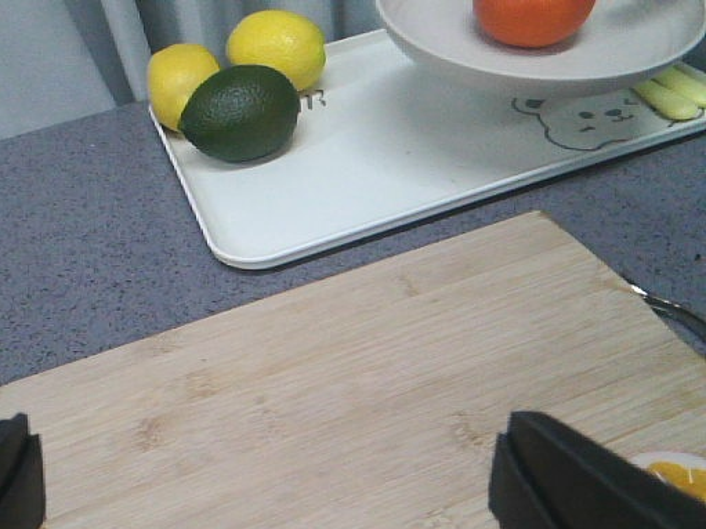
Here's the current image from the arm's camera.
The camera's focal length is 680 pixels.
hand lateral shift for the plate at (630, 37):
right by 238 mm
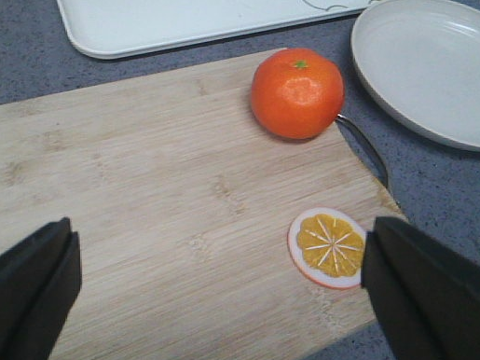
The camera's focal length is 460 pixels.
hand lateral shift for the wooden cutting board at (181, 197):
left by 26 mm
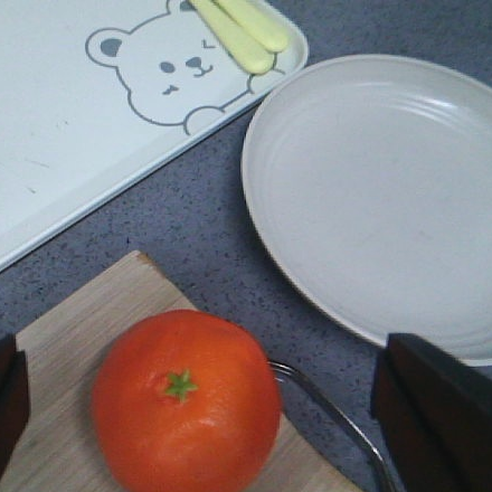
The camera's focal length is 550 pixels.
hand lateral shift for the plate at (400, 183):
right by 120 mm
